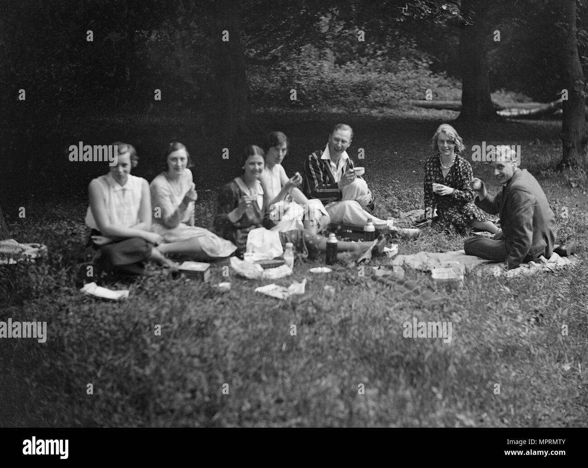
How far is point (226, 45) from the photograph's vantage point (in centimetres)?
704

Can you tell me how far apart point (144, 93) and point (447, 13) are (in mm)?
3462

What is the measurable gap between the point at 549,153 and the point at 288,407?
196 inches

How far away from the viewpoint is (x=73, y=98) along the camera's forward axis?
22.2ft

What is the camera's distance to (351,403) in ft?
16.6

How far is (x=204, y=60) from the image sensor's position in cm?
702

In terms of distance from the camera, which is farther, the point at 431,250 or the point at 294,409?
the point at 431,250

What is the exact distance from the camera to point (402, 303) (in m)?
6.16

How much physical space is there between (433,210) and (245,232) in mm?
2329

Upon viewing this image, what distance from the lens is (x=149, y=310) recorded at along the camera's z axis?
5.54 meters

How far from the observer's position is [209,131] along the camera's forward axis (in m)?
6.79

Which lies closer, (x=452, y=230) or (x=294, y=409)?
(x=294, y=409)

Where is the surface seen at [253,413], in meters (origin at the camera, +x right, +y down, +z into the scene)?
(-0.29, 1.28, 5.02)

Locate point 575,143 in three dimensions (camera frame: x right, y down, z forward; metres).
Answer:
(3.35, -1.08, 8.35)

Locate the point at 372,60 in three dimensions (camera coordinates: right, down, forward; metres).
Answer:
(0.85, -1.88, 7.63)

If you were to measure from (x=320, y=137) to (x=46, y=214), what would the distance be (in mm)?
2728

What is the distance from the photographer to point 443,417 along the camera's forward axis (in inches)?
204

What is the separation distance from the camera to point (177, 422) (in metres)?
5.00

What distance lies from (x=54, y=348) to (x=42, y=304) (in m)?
0.48

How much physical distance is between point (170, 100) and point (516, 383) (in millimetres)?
4081
